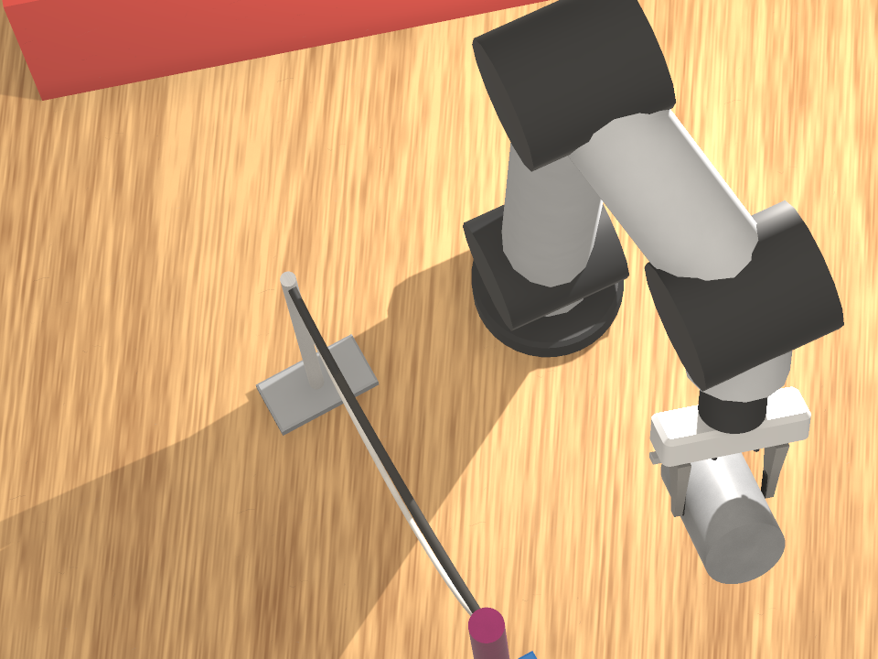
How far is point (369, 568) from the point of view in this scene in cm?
319.8

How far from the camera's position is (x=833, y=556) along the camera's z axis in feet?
10.434

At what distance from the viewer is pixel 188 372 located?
10.700ft

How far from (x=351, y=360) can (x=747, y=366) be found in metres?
0.664

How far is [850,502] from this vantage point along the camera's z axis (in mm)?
3195

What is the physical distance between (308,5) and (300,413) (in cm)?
36.6

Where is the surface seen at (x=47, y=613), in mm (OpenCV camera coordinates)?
(-345, 250, 3200)

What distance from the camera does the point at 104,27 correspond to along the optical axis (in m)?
3.222

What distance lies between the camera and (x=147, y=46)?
327.8 centimetres

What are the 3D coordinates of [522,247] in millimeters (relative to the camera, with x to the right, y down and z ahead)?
(70, -68, 3023)

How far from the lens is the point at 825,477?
3.203 metres

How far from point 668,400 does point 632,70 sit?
72.4cm

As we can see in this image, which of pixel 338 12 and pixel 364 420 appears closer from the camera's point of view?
pixel 364 420

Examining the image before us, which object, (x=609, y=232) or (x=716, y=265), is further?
(x=609, y=232)

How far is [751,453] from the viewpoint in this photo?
3213 millimetres

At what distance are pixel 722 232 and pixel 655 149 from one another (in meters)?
0.082

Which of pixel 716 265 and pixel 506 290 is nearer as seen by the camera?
pixel 716 265
